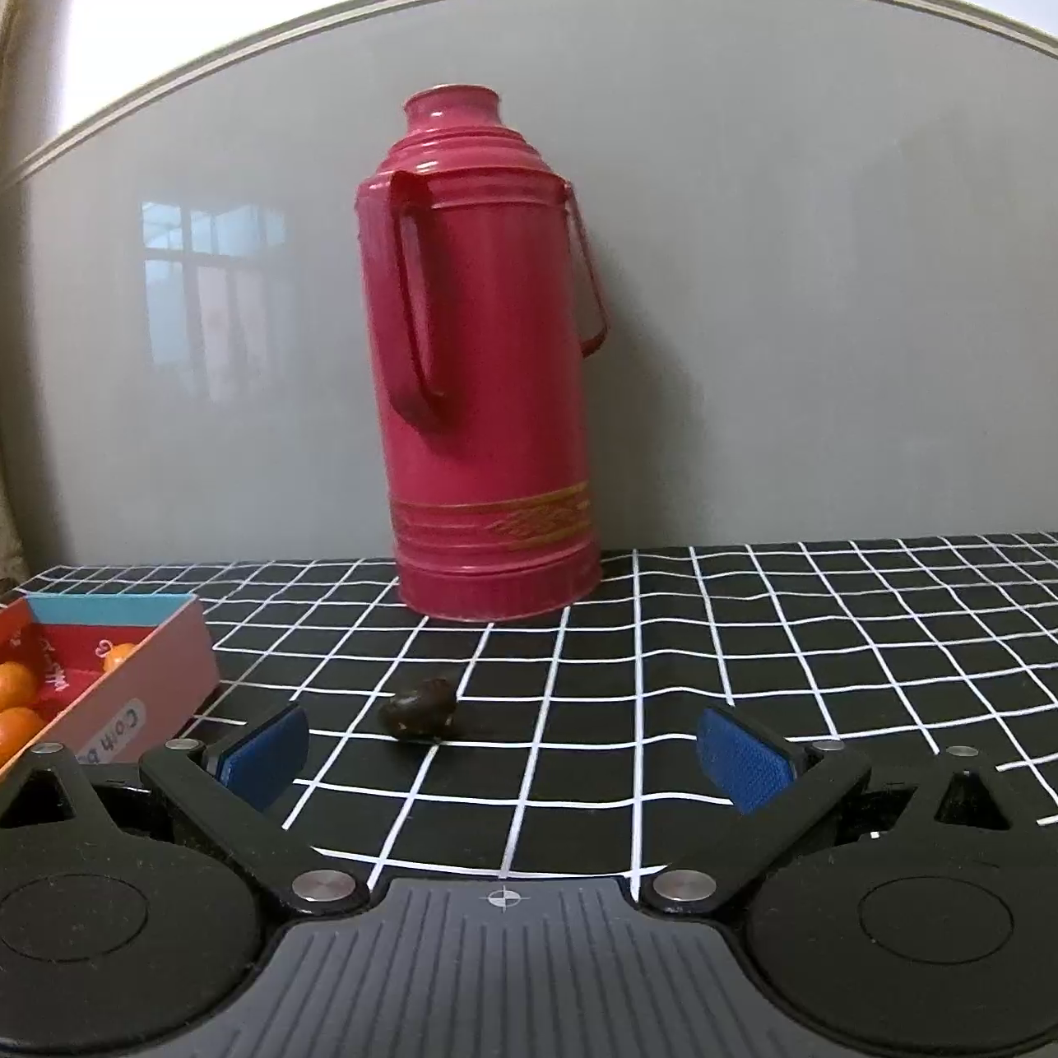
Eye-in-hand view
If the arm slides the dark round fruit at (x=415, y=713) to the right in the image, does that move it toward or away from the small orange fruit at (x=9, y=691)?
Away from.
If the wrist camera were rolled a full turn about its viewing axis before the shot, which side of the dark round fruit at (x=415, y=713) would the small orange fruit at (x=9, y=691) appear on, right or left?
Left.
